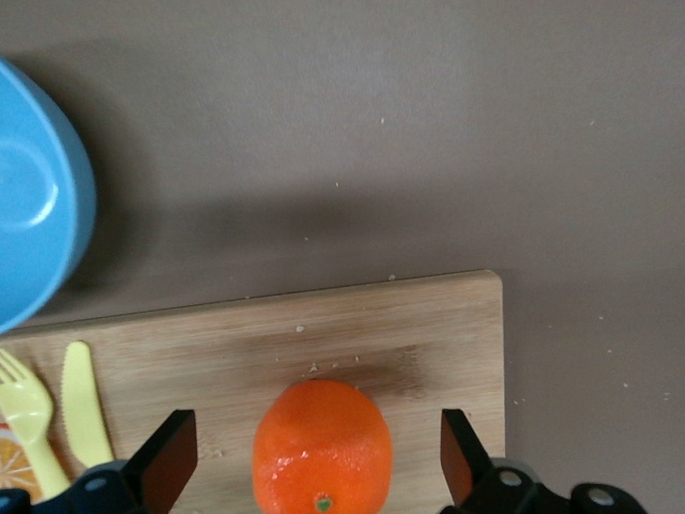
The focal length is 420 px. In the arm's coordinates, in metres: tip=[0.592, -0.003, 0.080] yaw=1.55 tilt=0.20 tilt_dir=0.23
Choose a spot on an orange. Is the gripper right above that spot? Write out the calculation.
Orange: at (321, 446)
Going straight down, the gripper lands at: (320, 339)
Error right in the image: about 0.000 m
Error up in the image: about -0.027 m
Image right, in the arm's axes = (cos(yaw), sin(yaw)) = (cos(1.55), sin(1.55)) = (0.021, 1.000)
Image up, in the arm's axes = (-sin(yaw), cos(yaw)) = (-1.000, 0.021)
Move = error right * image right + error up * image up = 0.000 * (0.021, 1.000) + (-0.027) * (-1.000, 0.021) = (0.027, -0.001) m
Target = tip + move = (0.592, -0.003) + (0.027, -0.001) = (0.619, -0.004) m
Distance to move = sqrt(0.027^2 + (-0.001)^2) = 0.027 m
Lined up (within 0.02 m)? 0.027 >= 0.02, so no
